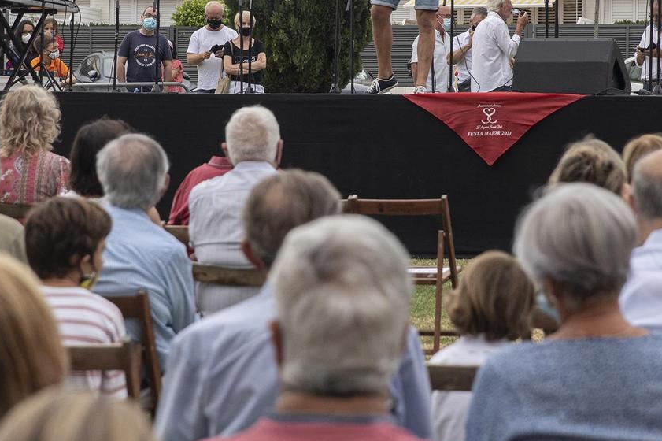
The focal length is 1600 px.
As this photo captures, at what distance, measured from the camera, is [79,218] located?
4064 millimetres

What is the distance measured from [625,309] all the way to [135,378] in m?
1.14

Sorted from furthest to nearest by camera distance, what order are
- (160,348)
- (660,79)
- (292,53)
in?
(292,53), (660,79), (160,348)

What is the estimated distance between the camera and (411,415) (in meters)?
3.04

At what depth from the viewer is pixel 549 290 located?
2990mm

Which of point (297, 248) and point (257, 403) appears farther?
point (257, 403)

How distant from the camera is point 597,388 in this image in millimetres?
2850

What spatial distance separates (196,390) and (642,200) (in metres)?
1.41

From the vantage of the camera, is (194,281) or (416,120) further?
(416,120)

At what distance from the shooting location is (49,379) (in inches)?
94.8

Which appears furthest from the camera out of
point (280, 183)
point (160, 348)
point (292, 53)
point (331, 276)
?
point (292, 53)

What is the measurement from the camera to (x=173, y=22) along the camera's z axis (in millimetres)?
30226

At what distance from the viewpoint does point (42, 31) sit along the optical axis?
11.0m

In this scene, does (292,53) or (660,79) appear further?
(292,53)

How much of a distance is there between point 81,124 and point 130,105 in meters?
0.46

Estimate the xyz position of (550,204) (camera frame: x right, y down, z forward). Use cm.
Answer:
(41, -3, 300)

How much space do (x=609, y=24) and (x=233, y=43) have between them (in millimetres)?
21165

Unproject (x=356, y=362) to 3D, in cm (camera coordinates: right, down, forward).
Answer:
(4, 20, 229)

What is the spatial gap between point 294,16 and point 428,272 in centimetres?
842

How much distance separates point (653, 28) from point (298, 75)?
4.79m

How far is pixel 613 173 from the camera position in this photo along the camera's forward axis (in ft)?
16.2

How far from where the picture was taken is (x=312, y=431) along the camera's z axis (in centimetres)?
224

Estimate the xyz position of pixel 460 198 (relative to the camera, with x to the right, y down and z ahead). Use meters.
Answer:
(0.84, -0.14, 10.50)
